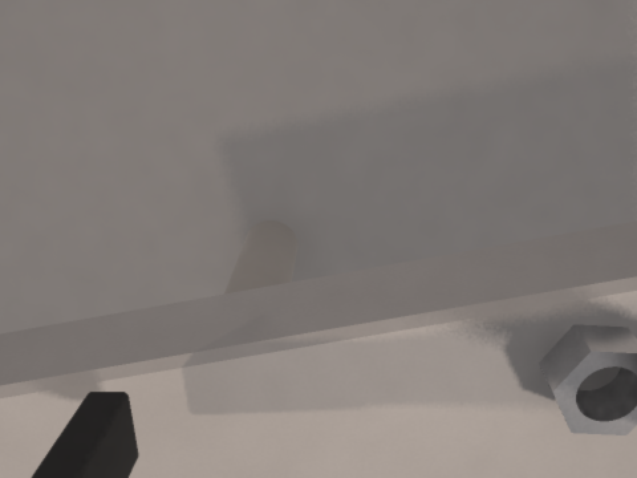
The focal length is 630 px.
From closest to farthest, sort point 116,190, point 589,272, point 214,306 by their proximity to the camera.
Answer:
point 589,272 → point 214,306 → point 116,190

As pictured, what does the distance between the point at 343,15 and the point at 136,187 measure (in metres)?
0.44

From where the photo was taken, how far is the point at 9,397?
0.14m

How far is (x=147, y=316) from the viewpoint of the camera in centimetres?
15.6

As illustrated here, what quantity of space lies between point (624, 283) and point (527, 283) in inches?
0.74

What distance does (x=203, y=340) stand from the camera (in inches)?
5.44

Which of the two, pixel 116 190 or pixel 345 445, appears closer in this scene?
pixel 345 445

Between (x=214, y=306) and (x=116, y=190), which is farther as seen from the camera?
(x=116, y=190)

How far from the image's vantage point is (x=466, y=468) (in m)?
0.14

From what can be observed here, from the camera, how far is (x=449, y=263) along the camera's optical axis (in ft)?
0.48

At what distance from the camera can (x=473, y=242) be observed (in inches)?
42.01

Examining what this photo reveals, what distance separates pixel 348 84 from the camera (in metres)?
0.97

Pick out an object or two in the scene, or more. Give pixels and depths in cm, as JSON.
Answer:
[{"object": "nut", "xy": [611, 398], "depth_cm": 12.7}]

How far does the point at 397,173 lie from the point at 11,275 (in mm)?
697

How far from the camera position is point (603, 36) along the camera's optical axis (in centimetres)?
93.0

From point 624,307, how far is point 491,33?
89.7 centimetres

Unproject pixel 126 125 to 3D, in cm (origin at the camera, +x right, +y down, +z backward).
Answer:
(-30.5, -18.1, -101.7)

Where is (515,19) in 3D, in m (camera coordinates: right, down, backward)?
(0.295, -0.329, -0.927)
